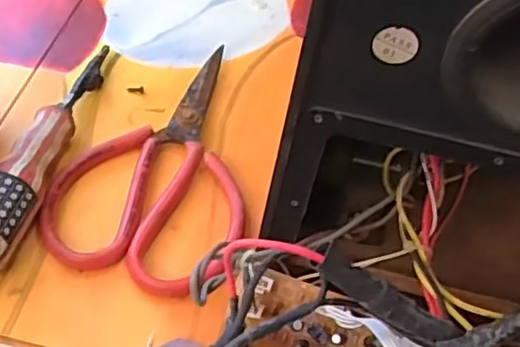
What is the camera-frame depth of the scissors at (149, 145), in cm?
38.6
